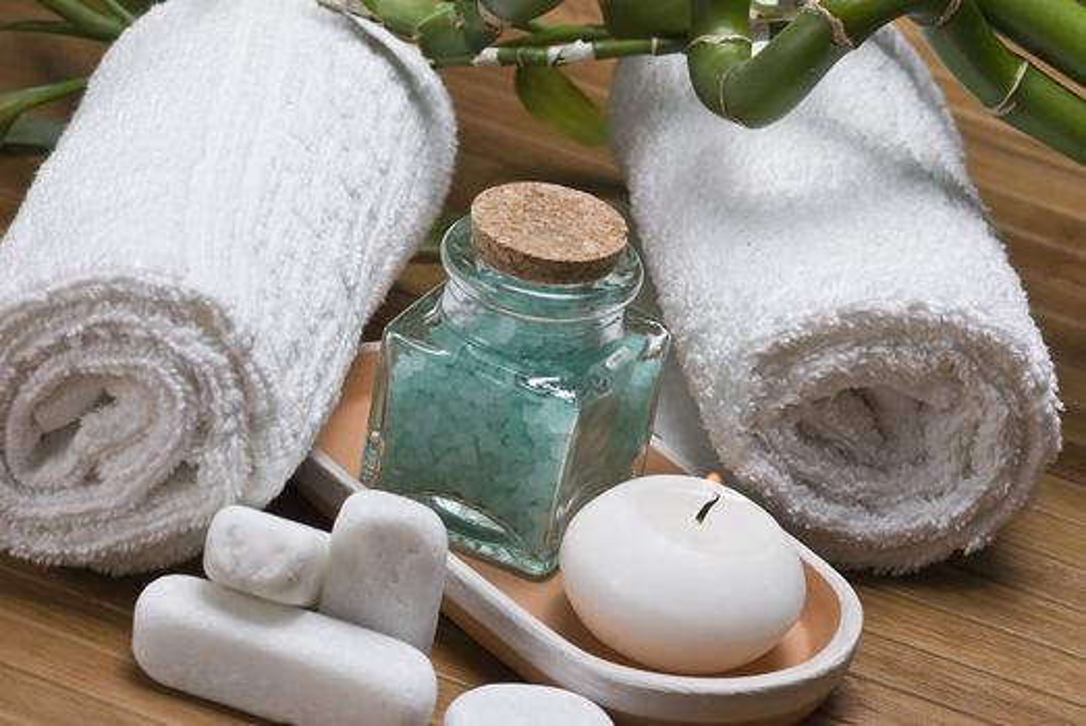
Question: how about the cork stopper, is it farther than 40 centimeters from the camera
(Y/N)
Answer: Y.

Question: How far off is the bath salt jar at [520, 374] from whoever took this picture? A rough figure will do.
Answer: Depth: 76 centimeters.

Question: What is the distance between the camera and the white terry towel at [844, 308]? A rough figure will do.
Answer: The depth is 79 centimeters.

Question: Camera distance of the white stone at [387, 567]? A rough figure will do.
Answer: Estimated at 73 centimeters.

